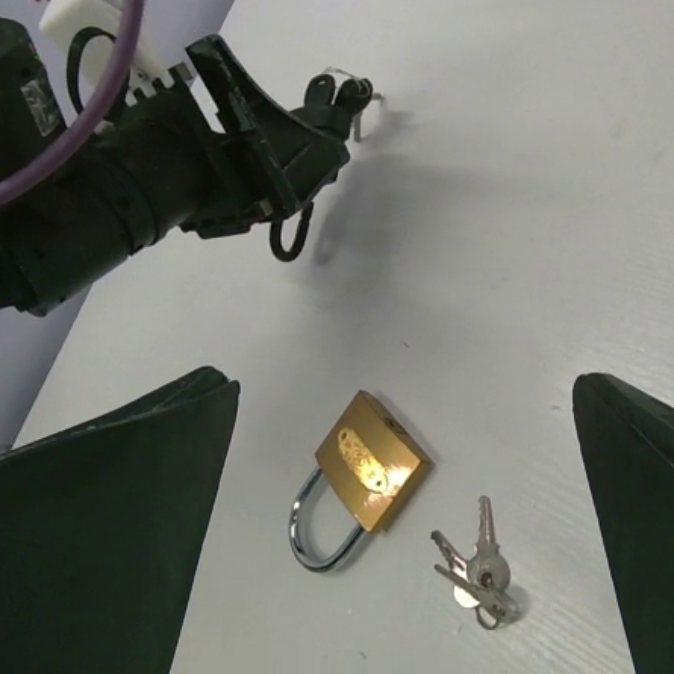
Tell me: which way should the gripper move sideways to avoid the key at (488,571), left or right?
=> left
Answer right or left: where is the brass padlock relative to the key in the photo?
=> left
Considering only the vertical axis of the image, is the brass padlock down or up from the key?
=> up
